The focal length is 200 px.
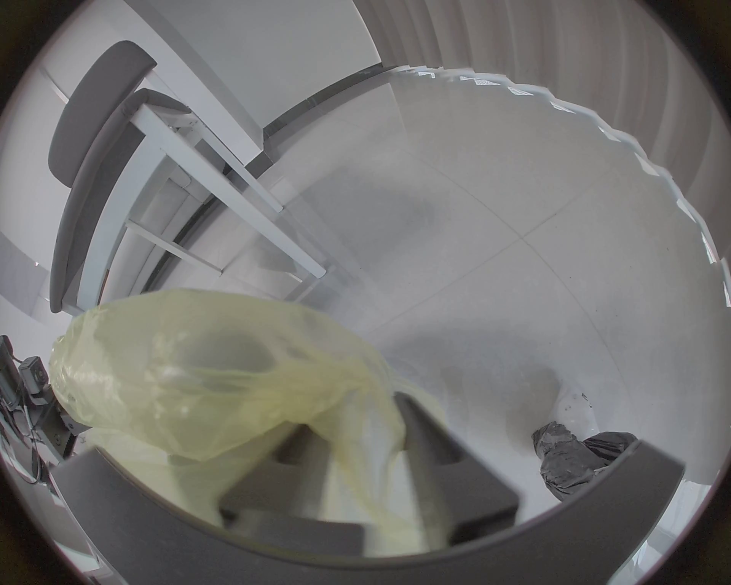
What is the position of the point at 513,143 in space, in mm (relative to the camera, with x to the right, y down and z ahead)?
(406, -410, 376)

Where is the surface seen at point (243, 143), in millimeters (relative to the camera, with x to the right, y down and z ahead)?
(-602, -740, 734)

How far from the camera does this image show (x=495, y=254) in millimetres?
307

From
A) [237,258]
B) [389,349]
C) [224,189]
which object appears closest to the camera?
[224,189]

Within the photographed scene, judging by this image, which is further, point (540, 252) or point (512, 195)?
point (512, 195)

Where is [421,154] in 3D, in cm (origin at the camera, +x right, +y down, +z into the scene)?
(16.0, -39.3, 47.7)

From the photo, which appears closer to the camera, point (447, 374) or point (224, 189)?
point (224, 189)

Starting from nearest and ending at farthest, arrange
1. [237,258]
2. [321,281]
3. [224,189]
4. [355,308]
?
1. [224,189]
2. [355,308]
3. [321,281]
4. [237,258]

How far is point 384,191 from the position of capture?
468mm

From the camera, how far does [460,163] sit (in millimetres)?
413

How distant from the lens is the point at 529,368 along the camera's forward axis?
226 mm

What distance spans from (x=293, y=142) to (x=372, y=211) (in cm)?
94.2

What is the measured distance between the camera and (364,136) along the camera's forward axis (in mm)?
641

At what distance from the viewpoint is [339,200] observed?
52.3 centimetres

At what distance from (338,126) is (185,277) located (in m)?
1.120

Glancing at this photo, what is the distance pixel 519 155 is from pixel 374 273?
0.487 meters

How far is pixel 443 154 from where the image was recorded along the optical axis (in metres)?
0.447

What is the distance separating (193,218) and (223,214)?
0.418 m

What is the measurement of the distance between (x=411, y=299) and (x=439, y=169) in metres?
0.353

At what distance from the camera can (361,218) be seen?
461 millimetres

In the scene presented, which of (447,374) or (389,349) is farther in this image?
(389,349)

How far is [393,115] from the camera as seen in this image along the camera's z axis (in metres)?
0.646

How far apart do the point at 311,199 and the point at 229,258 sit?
0.398 metres
